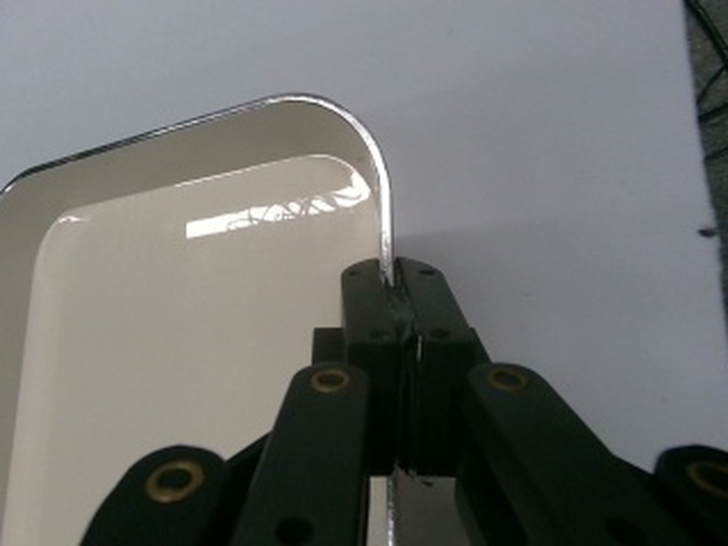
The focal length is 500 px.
**Can you see whether point <424, 135> or point <638, 276> is farther from the camera?**
It's point <424, 135>.

**Can you see whether point <192, 337> or point <517, 312> is farther from the camera?**
It's point <192, 337>.

**Can you see whether point <199, 233> or point <305, 349> is farther from the camera?**
It's point <199, 233>.

**Could you check if point <130, 401> is closer to the camera than 28 cm? Yes or no?**
yes

**So how far is point <199, 233> from point <424, 135>?**
I get 9.1 cm.

**How distant is point <638, 276> from point <305, 349>?**
Close to 9.8 cm.

**Calculate the distance from point <130, 401> to point <192, 337>.**
Approximately 3.5 cm.

